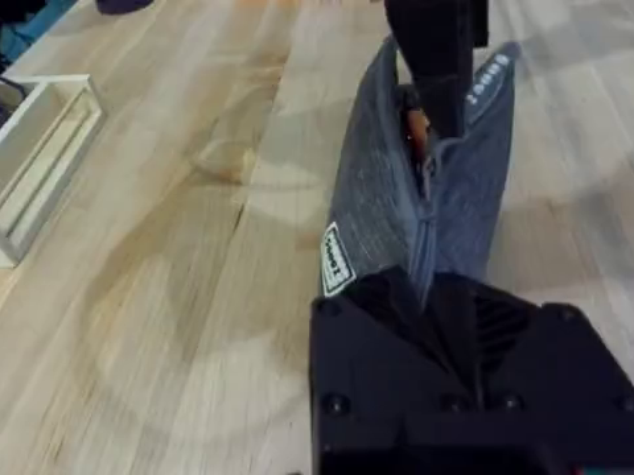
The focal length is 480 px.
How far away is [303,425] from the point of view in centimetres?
23.6

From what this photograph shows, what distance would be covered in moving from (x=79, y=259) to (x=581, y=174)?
0.352m

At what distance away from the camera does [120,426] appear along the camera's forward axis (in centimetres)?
24.0

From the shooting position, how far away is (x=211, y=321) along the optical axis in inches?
11.05

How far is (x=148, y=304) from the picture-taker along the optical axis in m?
0.292

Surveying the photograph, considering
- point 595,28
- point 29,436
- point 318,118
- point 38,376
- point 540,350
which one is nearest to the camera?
point 540,350

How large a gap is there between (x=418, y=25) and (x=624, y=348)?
0.194 meters

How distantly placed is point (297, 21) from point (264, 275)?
14.36 inches

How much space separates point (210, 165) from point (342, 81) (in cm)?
15.8

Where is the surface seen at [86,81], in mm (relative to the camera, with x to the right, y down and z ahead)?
(-199, -135, 410)

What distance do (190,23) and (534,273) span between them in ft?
1.576

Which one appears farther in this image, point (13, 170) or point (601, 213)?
point (13, 170)

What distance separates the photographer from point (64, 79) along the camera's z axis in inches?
16.15

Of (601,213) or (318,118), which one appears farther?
(318,118)

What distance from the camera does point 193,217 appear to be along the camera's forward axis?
341mm

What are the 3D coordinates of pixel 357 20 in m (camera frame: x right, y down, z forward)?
(0.044, -0.241, 0.539)

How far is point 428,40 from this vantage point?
0.639 ft

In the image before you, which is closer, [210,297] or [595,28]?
[210,297]

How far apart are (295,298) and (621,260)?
195 mm

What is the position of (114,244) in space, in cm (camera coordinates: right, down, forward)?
(-14.0, 0.5, 32.8)

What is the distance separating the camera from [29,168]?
364 mm

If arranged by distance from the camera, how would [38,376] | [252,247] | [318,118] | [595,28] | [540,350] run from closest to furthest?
[540,350], [38,376], [252,247], [318,118], [595,28]

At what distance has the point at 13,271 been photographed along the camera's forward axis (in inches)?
12.51
